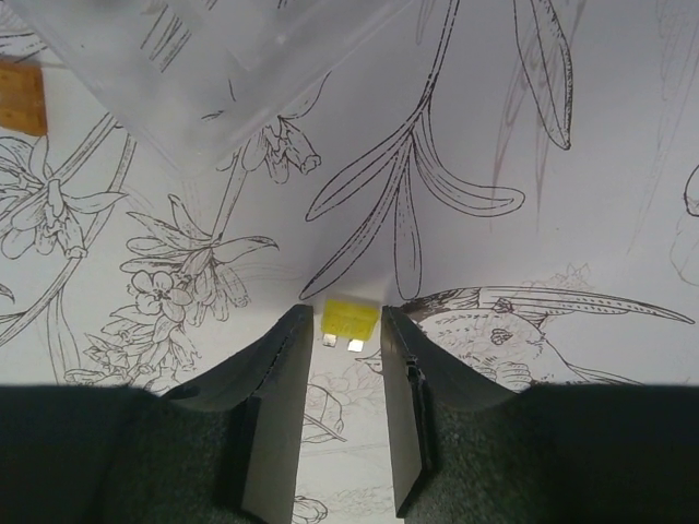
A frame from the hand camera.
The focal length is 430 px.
Need depth of the small yellow fuse at x=350, y=319 from the camera. Answer: About 153 millimetres
How far into the scene is the point at x=315, y=171, counting from the camera? Answer: About 134 millimetres
how far apart the small yellow fuse at x=350, y=319 and the point at x=318, y=300 Answer: About 13 millimetres
Please estimate how far the point at x=341, y=474 lies from the point at x=315, y=171. Answer: About 133 millimetres
Quick one: depth of the point at x=577, y=274? Answer: About 149 millimetres
